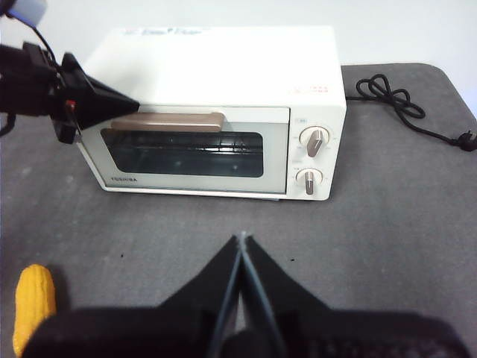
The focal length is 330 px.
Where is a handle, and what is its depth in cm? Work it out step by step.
Pixel: (168, 120)
Opposite edges: (112, 121), (223, 121)
Span in pixels = 223 - 112 = 111 px
True span ≈ 13.6 cm
Distance = focal length * true span / span in pixels = 330 * 13.6 / 111 = 40.4 cm
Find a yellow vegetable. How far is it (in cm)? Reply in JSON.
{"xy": [34, 306], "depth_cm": 40.9}
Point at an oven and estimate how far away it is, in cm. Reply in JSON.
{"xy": [223, 71], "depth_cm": 44.7}
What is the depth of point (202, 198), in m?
0.559
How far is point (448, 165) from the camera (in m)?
0.585
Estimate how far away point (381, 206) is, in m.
0.534
